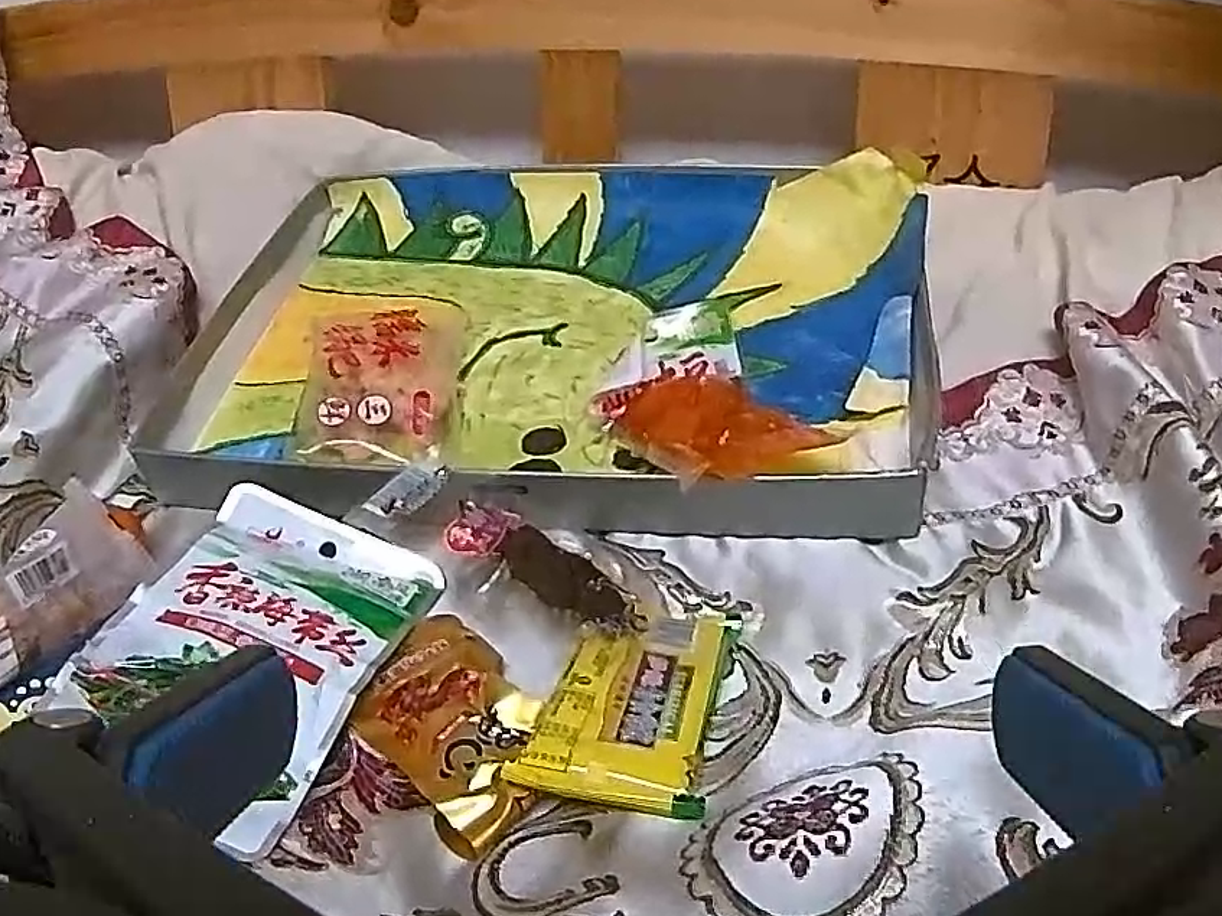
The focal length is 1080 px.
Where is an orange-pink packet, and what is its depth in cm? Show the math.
Location: (371, 384)
Endpoints: (309, 371), (455, 393)
Apparent size = √((455 − 309)² + (393 − 371)²) = 148 px
Physical size ≈ 6.9 cm
Distance = focal length × physical size ÷ apparent size = 1080 × 6.9 ÷ 148 = 50.4 cm
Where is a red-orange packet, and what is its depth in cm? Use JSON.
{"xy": [720, 430], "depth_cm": 42.6}
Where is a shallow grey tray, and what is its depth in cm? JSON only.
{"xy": [530, 507], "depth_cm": 42.7}
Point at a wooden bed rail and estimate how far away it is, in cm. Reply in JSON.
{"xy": [706, 9], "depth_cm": 59.1}
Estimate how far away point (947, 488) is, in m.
0.438
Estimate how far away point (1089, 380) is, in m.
0.441
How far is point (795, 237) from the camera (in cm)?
58.1
